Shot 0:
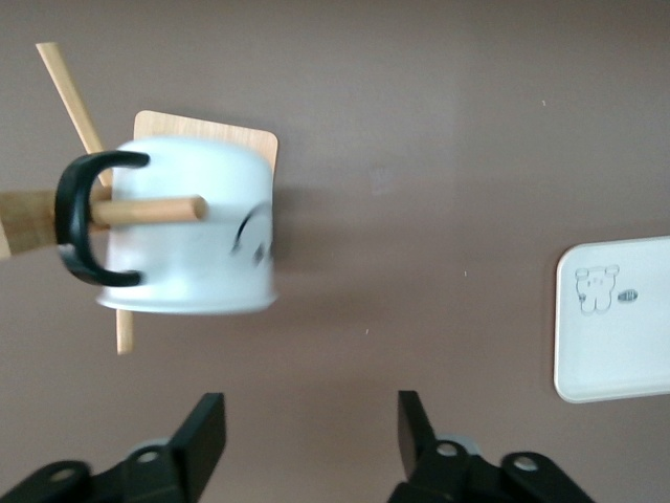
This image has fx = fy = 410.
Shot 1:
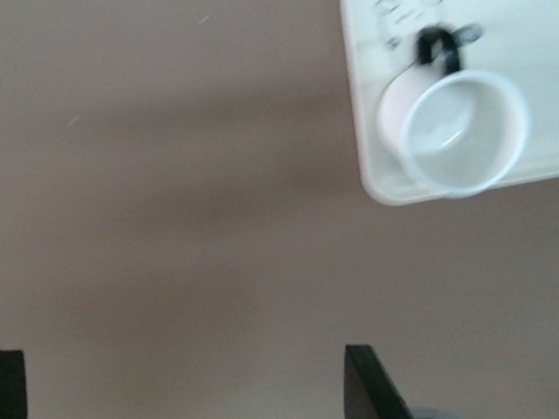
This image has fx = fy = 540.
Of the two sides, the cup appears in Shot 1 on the right.
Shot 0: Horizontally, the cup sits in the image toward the left.
